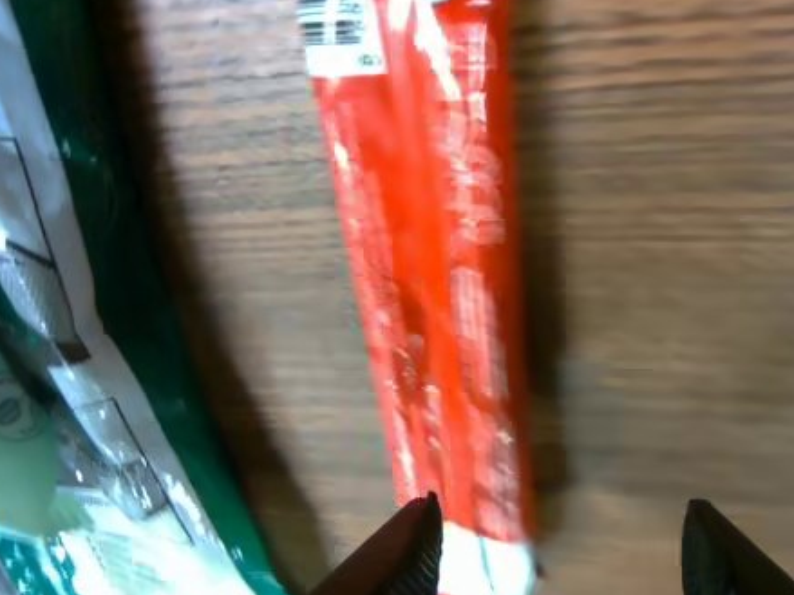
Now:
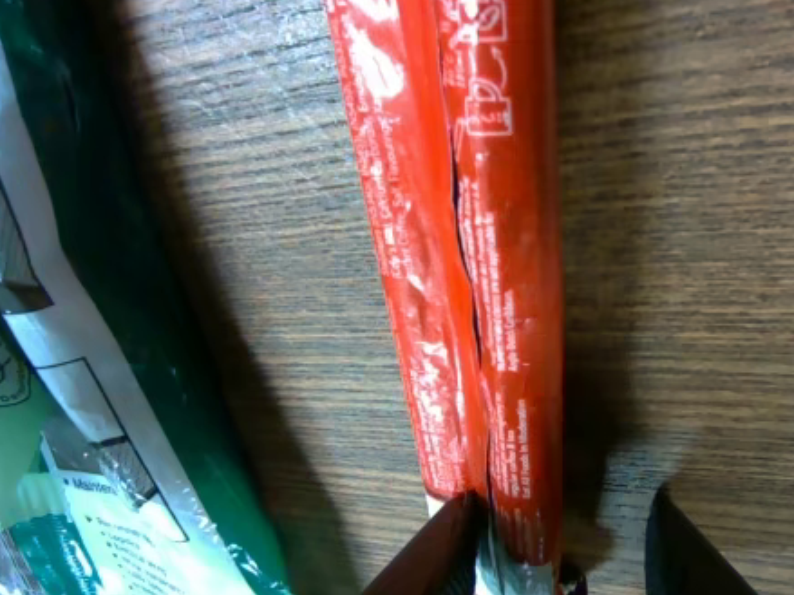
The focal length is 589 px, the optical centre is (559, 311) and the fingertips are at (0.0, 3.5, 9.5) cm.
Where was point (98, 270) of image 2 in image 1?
[120, 320]
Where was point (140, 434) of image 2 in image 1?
[156, 457]
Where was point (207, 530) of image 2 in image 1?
[208, 533]
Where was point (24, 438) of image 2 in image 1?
[43, 466]
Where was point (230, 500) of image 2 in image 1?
[223, 506]
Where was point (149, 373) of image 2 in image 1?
[163, 406]
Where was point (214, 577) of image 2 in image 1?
[210, 570]
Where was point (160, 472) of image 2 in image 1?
[171, 487]
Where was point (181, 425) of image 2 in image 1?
[187, 446]
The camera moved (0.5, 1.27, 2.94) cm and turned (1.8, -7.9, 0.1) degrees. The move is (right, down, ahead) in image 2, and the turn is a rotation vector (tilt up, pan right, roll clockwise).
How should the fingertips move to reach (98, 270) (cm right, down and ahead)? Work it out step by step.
Same point in image 1: (120, 320)
Lens distortion: small
Corrected for the turn = (120, 320) rotated by (-1.8, 7.9, -0.1) degrees = (235, 338)
Disparity in x = 235 − 98 = 137 px
Pixels from centre = 235 − 559 = -324 px
Depth = (focal length × move right − pixels from centre × move ahead) / disparity = (589 × 0.5 − (-324) × 2.94) / 137 = (294.5 − (-952.56)) / 137 = 1247.06 / 137 = 9.1 cm
Right of the camera = (x − centre x) × depth / focal length = (98 − 559) × 9.1 / 589 = -7.1 cm
Down from the camera = (y − centre y) × depth / focal length = (270 − 311) × 9.1 / 589 = -0.6 cm
Offset = (right, down, depth) − fingertips = (-7.1, -0.6, 9.1) − (0.0, 3.5, 9.5) = (-7.1, -4.1, -0.4) cm
Would the fingertips close on that exact spot? no
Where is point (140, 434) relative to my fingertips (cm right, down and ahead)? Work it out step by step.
Same point in image 1: (156, 457)
Lens distortion: small
Corrected for the turn = (156, 457) rotated by (-1.8, 7.9, -0.1) degrees = (263, 465)
Disparity in x = 263 − 140 = 123 px
Pixels from centre = 263 − 559 = -296 px
Depth = (focal length × move right − pixels from centre × move ahead) / disparity = (589 × 0.5 − (-296) × 2.94) / 123 = (294.5 − (-870.24)) / 123 = 1164.74 / 123 = 9.5 cm
Right of the camera = (x − centre x) × depth / focal length = (140 − 559) × 9.5 / 589 = -6.8 cm
Down from the camera = (y − centre y) × depth / focal length = (434 − 311) × 9.5 / 589 = 2.0 cm
Offset = (right, down, depth) − fingertips = (-6.8, 2.0, 9.5) − (0.0, 3.5, 9.5) = (-6.8, -1.5, 0.0) cm
Would the fingertips close on that exact spot? no
